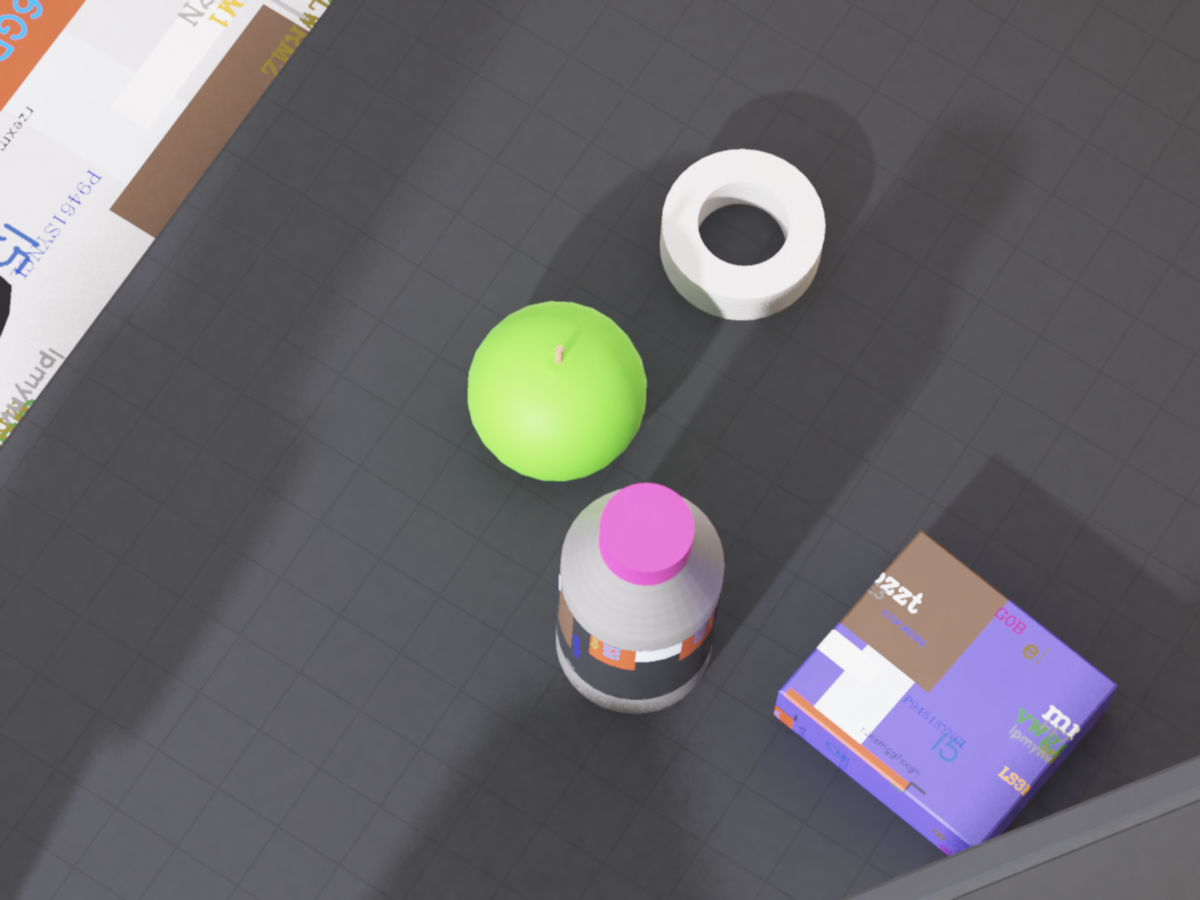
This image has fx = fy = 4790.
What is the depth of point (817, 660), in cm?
158.9
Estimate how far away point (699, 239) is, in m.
1.651
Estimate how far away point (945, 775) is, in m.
1.576
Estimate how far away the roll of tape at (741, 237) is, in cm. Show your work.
Actual span: about 6.0 cm
Endpoints: (733, 318), (751, 150)
Apparent span = sqrt((751 - 733)^2 + (318 - 150)^2) = 169 px
Depth = focal length * actual span / apparent span = 4790 * 6.0 / 169 = 170.1 cm
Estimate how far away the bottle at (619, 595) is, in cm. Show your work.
Actual span: about 5.1 cm
Endpoints: (559, 588), (718, 608)
Apparent span = sqrt((718 - 559)^2 + (608 - 588)^2) = 160 px
Depth = focal length * actual span / apparent span = 4790 * 5.1 / 160 = 152.7 cm
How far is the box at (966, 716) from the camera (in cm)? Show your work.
Actual span: about 8.6 cm
Endpoints: (844, 618), (1045, 780)
Apparent span = sqrt((1045 - 844)^2 + (780 - 618)^2) = 258 px
Depth = focal length * actual span / apparent span = 4790 * 8.6 / 258 = 159.7 cm
